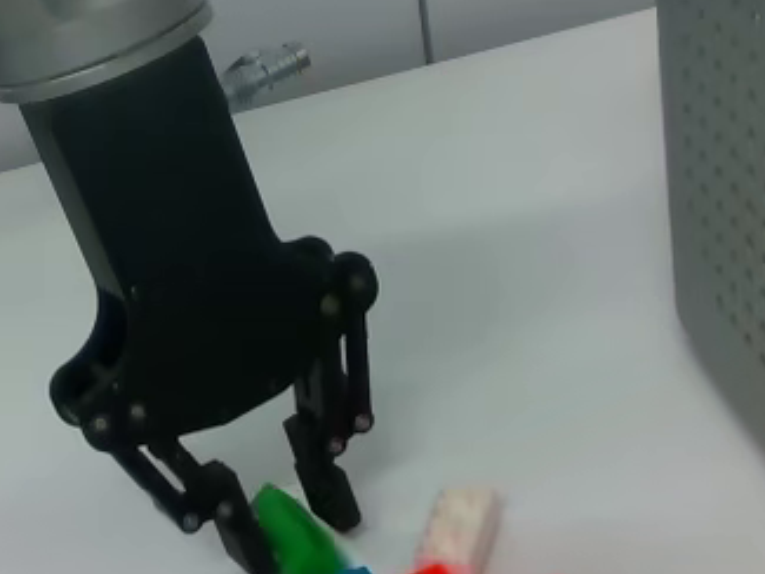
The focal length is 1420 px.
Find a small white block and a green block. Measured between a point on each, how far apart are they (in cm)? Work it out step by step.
Small white block: pixel (464, 514), depth: about 39.3 cm
Green block: pixel (307, 554), depth: about 39.2 cm
Offset in the image plane: about 4.5 cm
Depth offset = 39.3 - 39.2 = 0.1 cm
Total distance = sqrt(offset in the image plane^2 + depth offset^2) = sqrt(4.5^2 + 0.1^2) = 4.5 cm
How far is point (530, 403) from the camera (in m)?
0.444
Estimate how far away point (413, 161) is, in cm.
59.2
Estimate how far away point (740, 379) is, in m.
0.399
